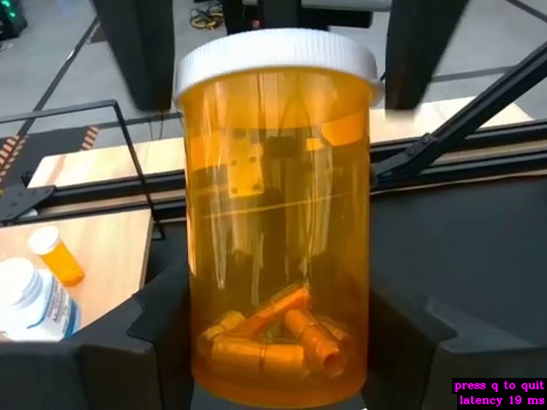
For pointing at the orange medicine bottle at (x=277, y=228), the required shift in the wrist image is up.
